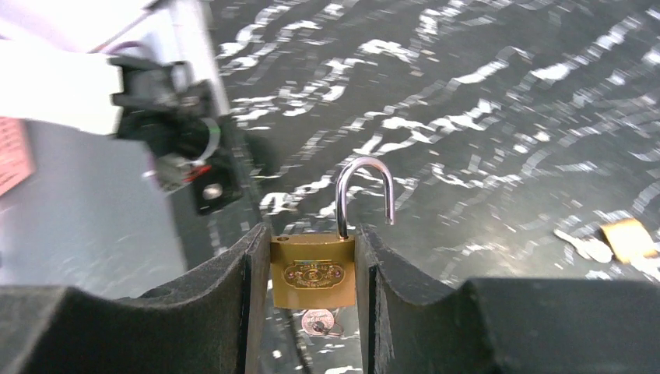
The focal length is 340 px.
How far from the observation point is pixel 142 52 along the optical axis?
0.573 metres

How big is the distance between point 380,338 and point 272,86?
429 mm

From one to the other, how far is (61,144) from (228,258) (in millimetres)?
666

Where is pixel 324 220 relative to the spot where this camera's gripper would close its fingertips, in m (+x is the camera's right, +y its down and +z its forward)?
(0.001, 0.017, 0.233)

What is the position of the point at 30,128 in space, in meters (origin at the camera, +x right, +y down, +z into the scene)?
(-0.566, -0.118, 0.630)

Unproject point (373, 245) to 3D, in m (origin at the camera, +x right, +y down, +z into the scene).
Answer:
(0.014, 0.018, 0.111)

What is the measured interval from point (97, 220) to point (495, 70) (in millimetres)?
583

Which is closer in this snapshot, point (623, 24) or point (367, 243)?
point (367, 243)

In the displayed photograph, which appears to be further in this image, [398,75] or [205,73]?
[205,73]

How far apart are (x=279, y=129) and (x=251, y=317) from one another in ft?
1.178

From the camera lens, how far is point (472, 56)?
1.200 ft

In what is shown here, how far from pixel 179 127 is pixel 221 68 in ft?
0.530

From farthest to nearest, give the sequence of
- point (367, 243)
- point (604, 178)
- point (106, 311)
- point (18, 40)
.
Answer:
point (18, 40), point (604, 178), point (367, 243), point (106, 311)

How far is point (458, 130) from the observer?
13.91 inches

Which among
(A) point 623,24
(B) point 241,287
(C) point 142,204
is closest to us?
(B) point 241,287

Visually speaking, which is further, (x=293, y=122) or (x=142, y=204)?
(x=142, y=204)

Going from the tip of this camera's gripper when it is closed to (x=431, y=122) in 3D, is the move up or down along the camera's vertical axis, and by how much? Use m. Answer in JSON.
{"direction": "up", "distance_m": 0.091}

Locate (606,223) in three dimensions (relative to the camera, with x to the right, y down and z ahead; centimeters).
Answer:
(24.0, 2.8, 29.0)

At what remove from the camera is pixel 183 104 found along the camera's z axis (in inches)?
14.77

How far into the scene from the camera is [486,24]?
0.368 m

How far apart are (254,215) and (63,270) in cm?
34.9

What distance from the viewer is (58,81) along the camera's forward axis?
297 millimetres

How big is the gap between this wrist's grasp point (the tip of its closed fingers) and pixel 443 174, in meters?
0.237

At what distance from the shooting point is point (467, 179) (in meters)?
0.339

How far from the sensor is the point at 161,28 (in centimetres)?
56.7

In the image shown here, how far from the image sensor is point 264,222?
1.345ft

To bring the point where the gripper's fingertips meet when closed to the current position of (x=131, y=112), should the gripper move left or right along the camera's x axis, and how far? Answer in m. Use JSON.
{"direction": "left", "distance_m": 0.190}
